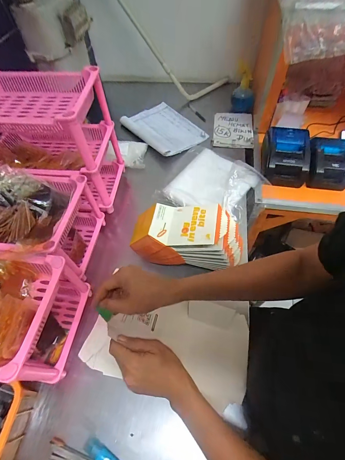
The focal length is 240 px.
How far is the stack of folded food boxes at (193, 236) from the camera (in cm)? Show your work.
Opposite edges: (130, 240), (242, 241)
Actual size ≈ 27.1 cm
Size in the image = √((242 − 130)² + (241 − 240)²) = 112 px
Distance from the camera = focal length × actual size ÷ size in the image = 240 × 27.1 ÷ 112 = 58.1 cm
